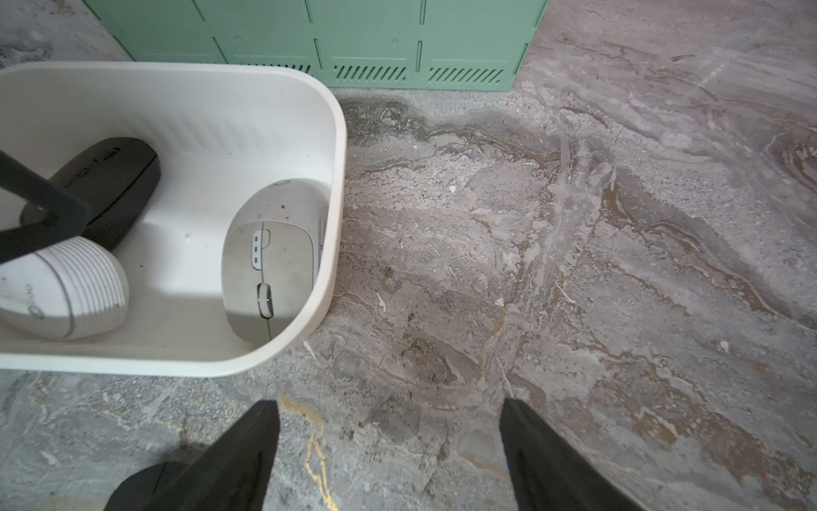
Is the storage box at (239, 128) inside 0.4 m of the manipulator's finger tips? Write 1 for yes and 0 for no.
1
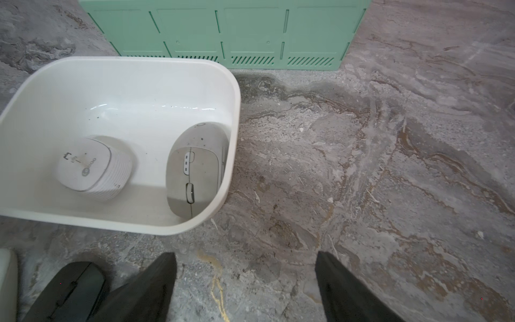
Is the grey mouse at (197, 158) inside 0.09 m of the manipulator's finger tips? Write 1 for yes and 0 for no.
0
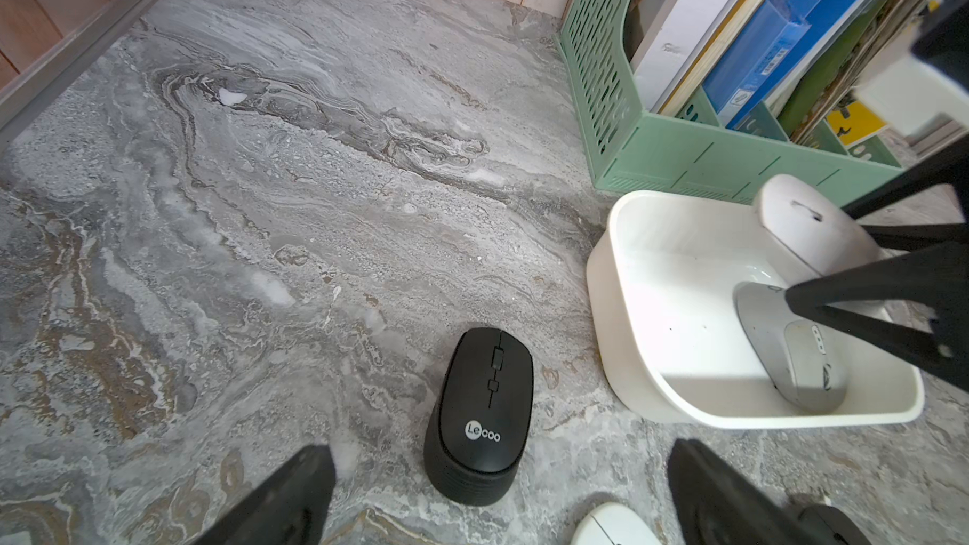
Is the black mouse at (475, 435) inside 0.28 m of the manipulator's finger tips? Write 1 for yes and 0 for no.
1
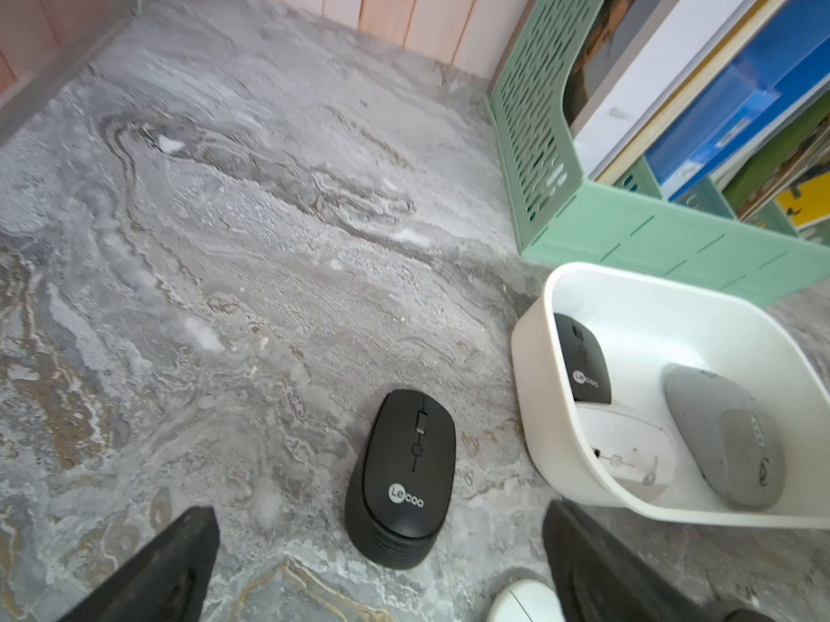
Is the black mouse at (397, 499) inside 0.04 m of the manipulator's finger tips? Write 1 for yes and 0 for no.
0
